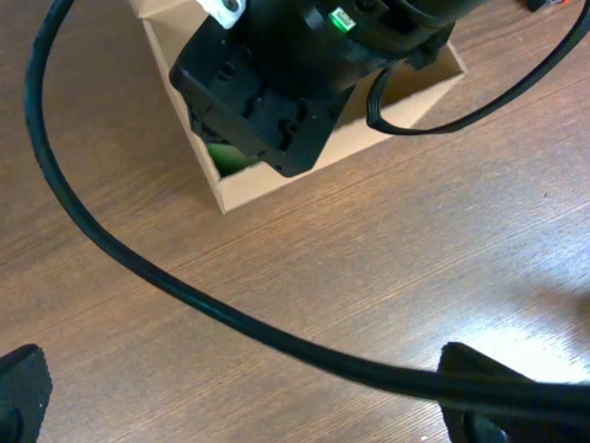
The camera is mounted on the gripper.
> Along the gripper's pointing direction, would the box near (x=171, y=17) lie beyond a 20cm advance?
Yep
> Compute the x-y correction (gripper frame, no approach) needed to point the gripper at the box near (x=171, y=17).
5.6cm to the left, 7.9cm up
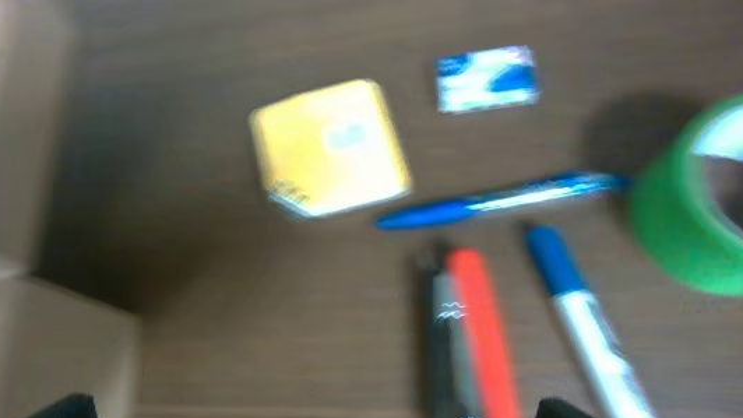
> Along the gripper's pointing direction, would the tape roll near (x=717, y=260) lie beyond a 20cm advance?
Nope
